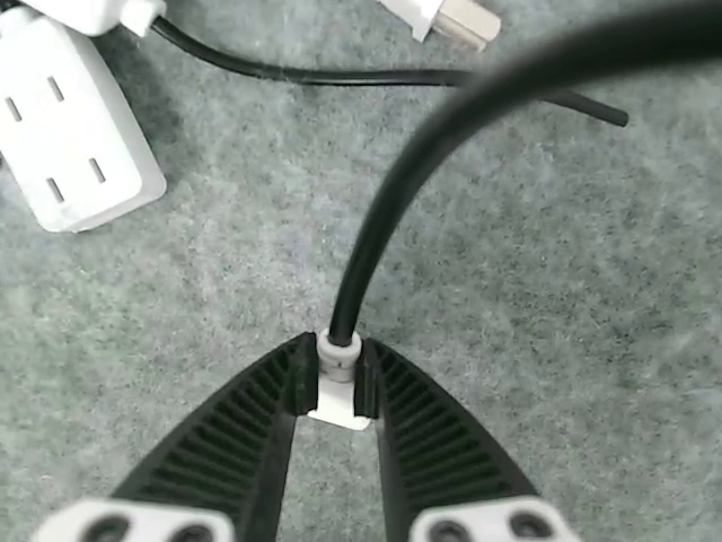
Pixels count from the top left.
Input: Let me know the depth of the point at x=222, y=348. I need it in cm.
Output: 15.9
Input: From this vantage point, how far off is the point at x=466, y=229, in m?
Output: 0.155
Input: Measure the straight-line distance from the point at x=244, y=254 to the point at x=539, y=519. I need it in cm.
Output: 11.0
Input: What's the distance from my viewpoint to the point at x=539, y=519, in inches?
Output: 2.9
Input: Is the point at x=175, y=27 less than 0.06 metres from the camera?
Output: Nope
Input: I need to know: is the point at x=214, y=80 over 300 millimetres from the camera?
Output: Nope
